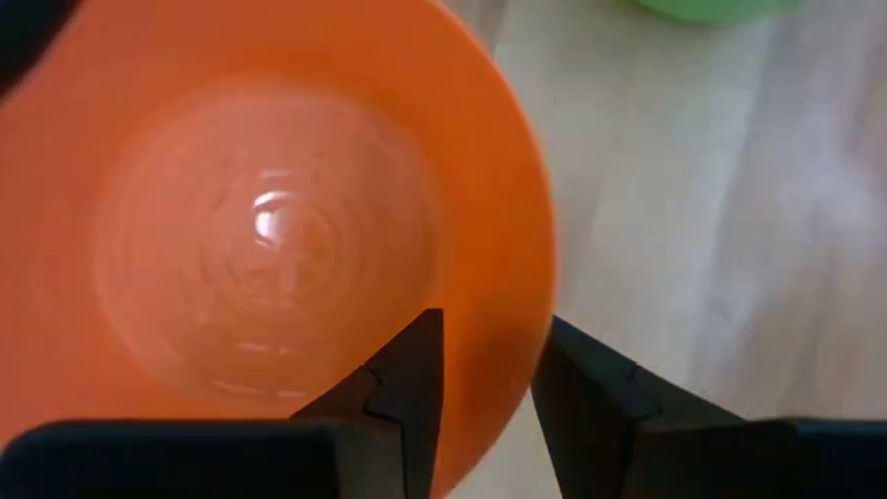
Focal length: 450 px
[INFO] left-right and up-down from the gripper's centerline to the plain red-orange round mini bowl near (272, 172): 0.056m to the left, 0.035m up
[INFO] the plain red-orange round mini bowl forward offset from the jaw tips along the tool axis: 0.022m
